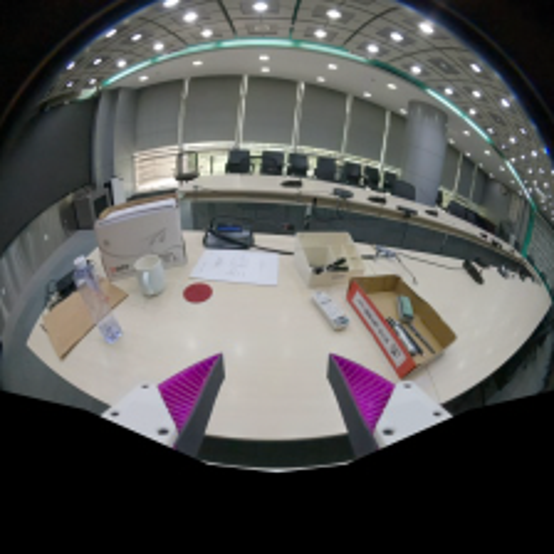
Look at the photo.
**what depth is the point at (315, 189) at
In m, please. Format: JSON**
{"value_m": 2.069}

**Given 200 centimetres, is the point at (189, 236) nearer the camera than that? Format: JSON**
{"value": true}

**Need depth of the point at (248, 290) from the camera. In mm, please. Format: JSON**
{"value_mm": 653}

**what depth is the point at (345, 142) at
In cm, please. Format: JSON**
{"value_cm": 478.2}

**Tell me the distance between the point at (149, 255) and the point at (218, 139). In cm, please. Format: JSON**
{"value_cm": 493.5}

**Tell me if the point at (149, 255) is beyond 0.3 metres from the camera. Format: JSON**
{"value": true}

